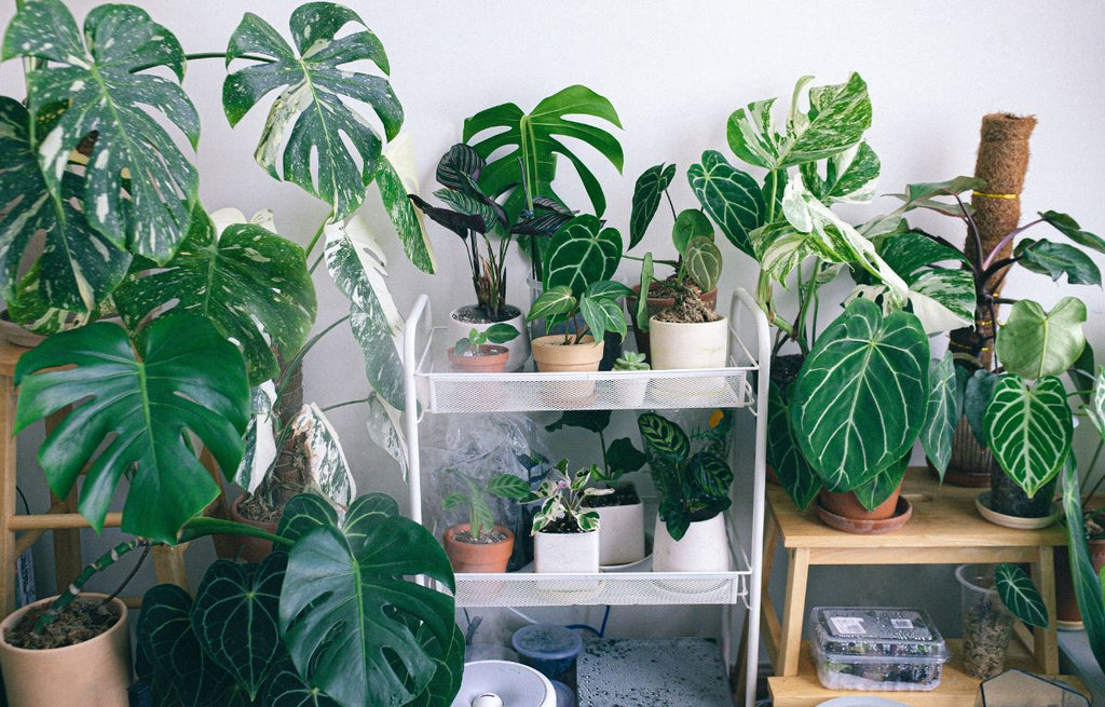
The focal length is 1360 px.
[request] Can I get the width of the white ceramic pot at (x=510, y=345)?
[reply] about 0.12m
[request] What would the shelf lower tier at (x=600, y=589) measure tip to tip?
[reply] about 0.42m
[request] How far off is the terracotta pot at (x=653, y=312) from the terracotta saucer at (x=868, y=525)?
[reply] about 0.43m
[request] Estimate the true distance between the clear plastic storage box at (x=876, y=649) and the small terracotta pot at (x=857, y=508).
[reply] about 0.21m
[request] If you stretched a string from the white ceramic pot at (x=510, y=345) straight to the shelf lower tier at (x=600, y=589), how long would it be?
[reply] about 0.38m
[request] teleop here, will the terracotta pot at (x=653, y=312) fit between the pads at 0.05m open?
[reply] no
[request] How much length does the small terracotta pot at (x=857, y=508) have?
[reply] about 0.11m
